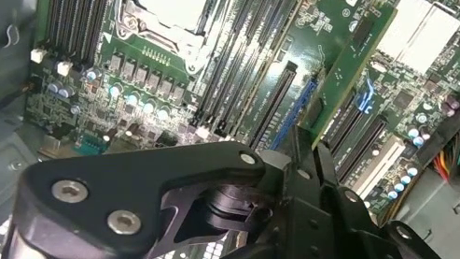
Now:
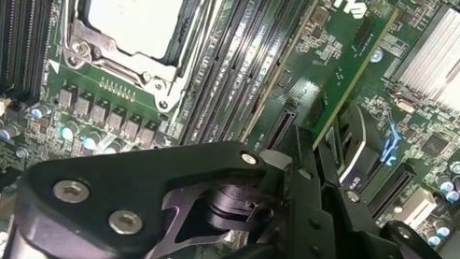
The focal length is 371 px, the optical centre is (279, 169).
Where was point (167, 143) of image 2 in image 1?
[193, 101]
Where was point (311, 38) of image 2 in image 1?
[306, 14]
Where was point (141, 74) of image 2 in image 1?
[176, 42]
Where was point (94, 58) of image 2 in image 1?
[140, 30]
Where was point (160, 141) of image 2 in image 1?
[187, 98]
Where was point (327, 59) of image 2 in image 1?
[319, 30]
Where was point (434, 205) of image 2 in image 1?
[403, 147]
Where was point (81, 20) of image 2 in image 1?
[132, 0]
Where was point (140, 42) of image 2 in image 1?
[176, 17]
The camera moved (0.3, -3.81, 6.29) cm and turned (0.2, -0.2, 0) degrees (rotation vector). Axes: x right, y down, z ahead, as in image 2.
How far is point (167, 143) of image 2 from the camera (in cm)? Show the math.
Same point in image 1: (193, 101)
Lens distortion: small
With the camera's turn undone = (193, 101) rotated by (-0.2, 0.2, 0) degrees = (194, 102)
Shift in y = 102 − 143 = -41 px
Pixels from centre = 102 − 169 = -67 px
Depth = (focal length × move down − pixels from centre × move ahead) ÷ shift = (371 × (-3.81) − (-67) × 6.29) ÷ (-41) = (-1413.51 − (-421.43)) ÷ (-41) = -992.08 ÷ (-41) = 24.2 cm
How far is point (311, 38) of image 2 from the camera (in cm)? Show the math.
Same point in image 1: (306, 14)
Lens distortion: small
With the camera's turn undone = (306, 14) rotated by (-0.2, 0.2, 0) degrees = (307, 15)
Shift in y = 15 − 38 = -23 px
Pixels from centre = 15 − 169 = -154 px
Depth = (focal length × move down − pixels from centre × move ahead) ÷ shift = (371 × (-3.81) − (-154) × 6.29) ÷ (-23) = (-1413.51 − (-968.66)) ÷ (-23) = -444.85 ÷ (-23) = 19.3 cm
